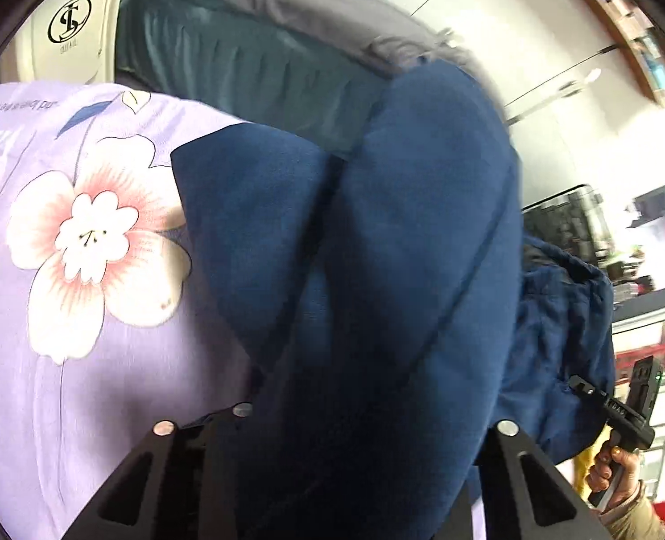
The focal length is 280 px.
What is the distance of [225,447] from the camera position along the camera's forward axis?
0.195ft

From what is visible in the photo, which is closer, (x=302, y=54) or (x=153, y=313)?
(x=153, y=313)

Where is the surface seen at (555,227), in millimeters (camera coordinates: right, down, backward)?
(941, -195, -873)

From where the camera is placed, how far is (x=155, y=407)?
0.12 meters

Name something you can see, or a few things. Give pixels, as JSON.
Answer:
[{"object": "black wire rack", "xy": [565, 219]}, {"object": "large navy-blue garment", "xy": [404, 277]}]

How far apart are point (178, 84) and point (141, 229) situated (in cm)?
97.5

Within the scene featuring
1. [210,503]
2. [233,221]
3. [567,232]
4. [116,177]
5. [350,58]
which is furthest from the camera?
[567,232]

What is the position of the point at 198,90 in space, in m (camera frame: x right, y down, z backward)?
(-0.468, -0.634, -0.723)

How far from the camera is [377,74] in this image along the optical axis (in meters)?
0.51

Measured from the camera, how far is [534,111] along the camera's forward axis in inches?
33.20

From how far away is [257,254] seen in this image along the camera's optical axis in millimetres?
108

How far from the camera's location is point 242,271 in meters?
0.11

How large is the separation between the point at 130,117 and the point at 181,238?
12.9 centimetres

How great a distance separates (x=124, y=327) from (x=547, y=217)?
55.11 inches

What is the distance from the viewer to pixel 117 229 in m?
0.14

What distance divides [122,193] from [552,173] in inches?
62.63

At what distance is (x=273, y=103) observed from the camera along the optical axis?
68.9cm

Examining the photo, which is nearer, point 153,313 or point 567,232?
point 153,313
